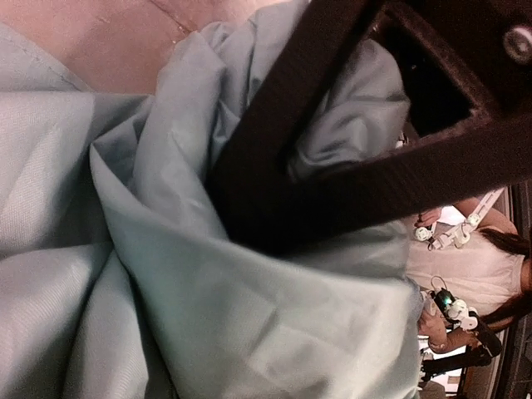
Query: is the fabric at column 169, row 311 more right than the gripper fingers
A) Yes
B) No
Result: B
